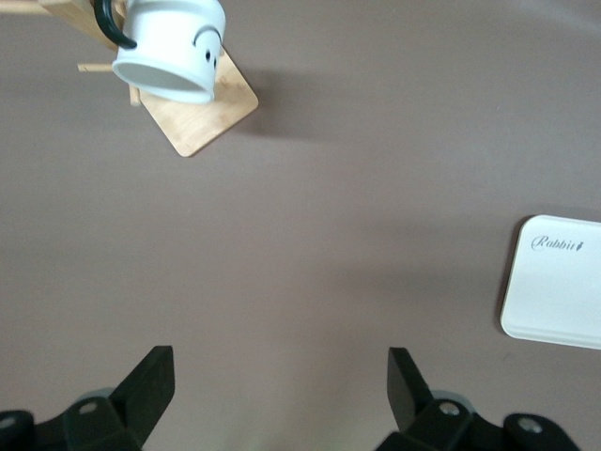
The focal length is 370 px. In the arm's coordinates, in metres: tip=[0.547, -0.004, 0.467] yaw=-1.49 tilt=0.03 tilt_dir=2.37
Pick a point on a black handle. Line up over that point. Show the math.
Black handle: pixel (124, 41)
Spot straight below the gripper: (304, 235)
Offset right in the picture ~ -0.141 m
Offset up in the picture ~ 0.205 m
Picture right, in the arm's axes = (cos(yaw), sin(yaw)) = (cos(-1.49), sin(-1.49)) = (0.081, -0.997)
Picture up, in the arm's axes = (-sin(yaw), cos(yaw)) = (0.997, 0.081)
Move = offset right * picture right + offset up * picture up = -0.141 * (0.081, -0.997) + 0.205 * (0.997, 0.081) = (0.193, 0.157) m
New position = tip + move = (0.547, -0.004) + (0.193, 0.157) = (0.740, 0.153) m
Length of the move = sqrt(0.193**2 + 0.157**2) = 0.249 m
Lined up before moving (within 0.02 m)? 0.249 >= 0.02, so no
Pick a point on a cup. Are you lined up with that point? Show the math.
Cup: pixel (170, 41)
Spot straight below the gripper: (304, 235)
Offset right in the picture ~ -0.106 m
Offset up in the picture ~ 0.209 m
Picture right, in the arm's axes = (cos(yaw), sin(yaw)) = (cos(-1.49), sin(-1.49)) = (0.081, -0.997)
Picture up, in the arm's axes = (-sin(yaw), cos(yaw)) = (0.997, 0.081)
Move = offset right * picture right + offset up * picture up = -0.106 * (0.081, -0.997) + 0.209 * (0.997, 0.081) = (0.200, 0.123) m
New position = tip + move = (0.547, -0.004) + (0.200, 0.123) = (0.747, 0.119) m
Length of the move = sqrt(0.200**2 + 0.123**2) = 0.235 m
Lined up (within 0.02 m)? 0.235 >= 0.02, so no
